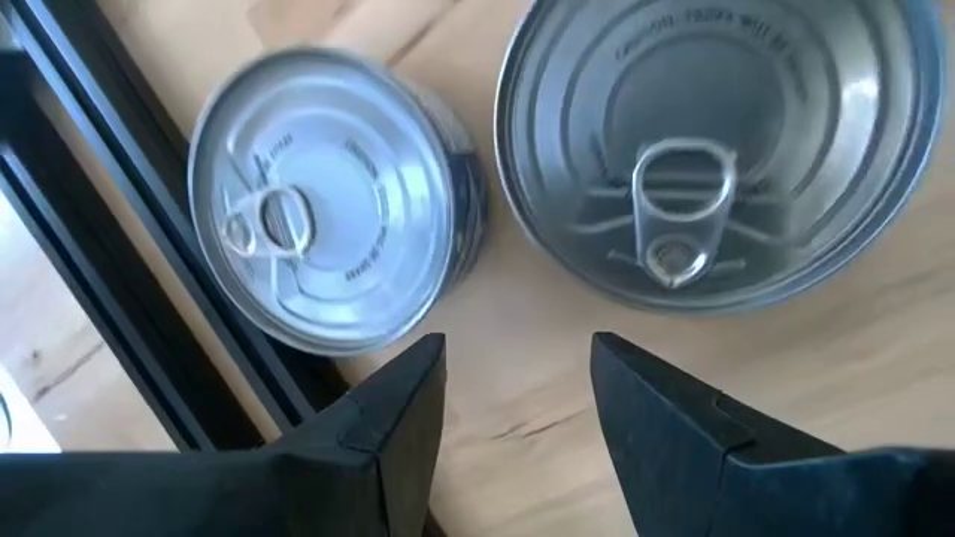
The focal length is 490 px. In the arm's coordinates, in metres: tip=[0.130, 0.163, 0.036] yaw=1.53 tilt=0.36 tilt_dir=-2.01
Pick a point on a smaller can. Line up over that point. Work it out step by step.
Smaller can: pixel (323, 224)
Going straight down, the gripper lands at: (562, 303)
Offset right in the picture ≈ -0.061 m
Offset up in the picture ≈ 0.028 m
Picture right, in the arm's axes = (cos(yaw), sin(yaw)) = (cos(1.53), sin(1.53)) = (0.041, 0.999)
Picture up, in the arm's axes = (-sin(yaw), cos(yaw)) = (-0.999, 0.041)
Move = offset right × picture right + offset up × picture up = -0.061 × (0.041, 0.999) + 0.028 × (-0.999, 0.041) = (-0.030, -0.060) m
Goal = tip + move = (0.130, 0.163) + (-0.030, -0.060) = (0.100, 0.103) m
Length of the move = √((-0.030)² + (-0.060)²) = 0.067 m
Lined up before moving (within 0.02 m)? 0.067 ≥ 0.02, so no
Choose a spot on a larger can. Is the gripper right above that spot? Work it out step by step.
Larger can: pixel (709, 142)
Going straight down, the gripper lands at: (562, 303)
Offset right in the picture ≈ 0.035 m
Offset up in the picture ≈ 0.047 m
Picture right, in the arm's axes = (cos(yaw), sin(yaw)) = (cos(1.53), sin(1.53)) = (0.041, 0.999)
Picture up, in the arm's axes = (-sin(yaw), cos(yaw)) = (-0.999, 0.041)
Move = offset right × picture right + offset up × picture up = 0.035 × (0.041, 0.999) + 0.047 × (-0.999, 0.041) = (-0.046, 0.037) m
Goal = tip + move = (0.130, 0.163) + (-0.046, 0.037) = (0.084, 0.200) m
Length of the move = √((-0.046)² + 0.037²) = 0.059 m
Lined up (within 0.02 m)? 0.059 ≥ 0.02, so no
